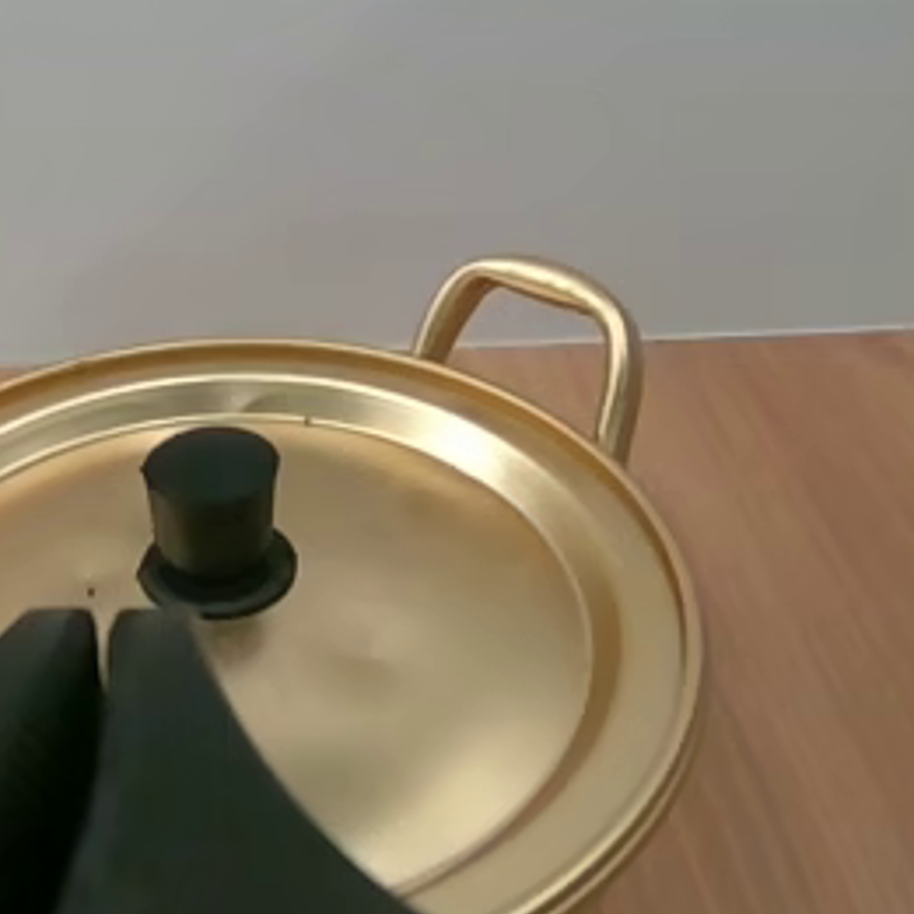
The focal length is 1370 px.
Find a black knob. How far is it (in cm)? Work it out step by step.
Location: (218, 558)
Edge pixels: (217, 428), (217, 618)
Apparent span = 618 - 428 = 190 px
Actual span ≈ 3.1 cm
Distance from the camera = focal length × actual span / apparent span = 1370 × 3.1 / 190 = 22.4 cm
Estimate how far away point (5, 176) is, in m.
0.418
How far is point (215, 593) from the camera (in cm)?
22.6
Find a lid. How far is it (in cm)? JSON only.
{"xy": [435, 586], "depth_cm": 24.2}
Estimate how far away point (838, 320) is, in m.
0.441
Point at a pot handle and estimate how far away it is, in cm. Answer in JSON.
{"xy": [555, 285], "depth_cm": 28.4}
